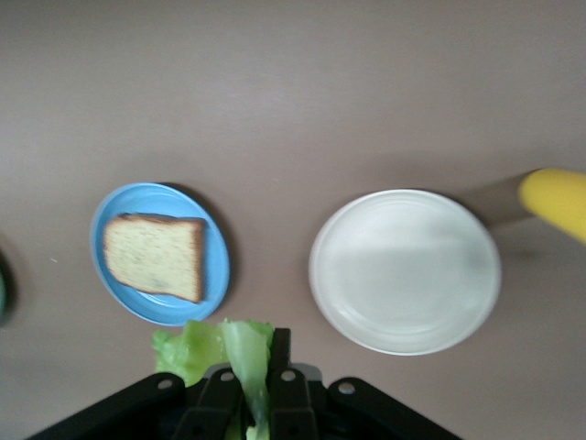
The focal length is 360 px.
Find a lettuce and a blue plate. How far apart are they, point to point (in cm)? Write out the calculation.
Lettuce: pixel (239, 343), depth ≈ 13.4 cm
Blue plate: pixel (137, 197), depth ≈ 45.3 cm
Difference across the image ≈ 19.6 cm
Depth difference = 45.3 - 13.4 = 31.9 cm
Distance = sqrt(difference across the image^2 + depth difference^2) = sqrt(19.6^2 + 31.9^2) = 37.4 cm
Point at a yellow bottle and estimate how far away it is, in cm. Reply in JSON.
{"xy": [552, 192], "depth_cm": 28.2}
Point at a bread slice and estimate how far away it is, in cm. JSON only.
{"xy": [153, 252], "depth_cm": 45.1}
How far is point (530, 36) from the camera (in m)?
0.327
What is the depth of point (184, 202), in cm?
44.0
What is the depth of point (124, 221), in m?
0.448
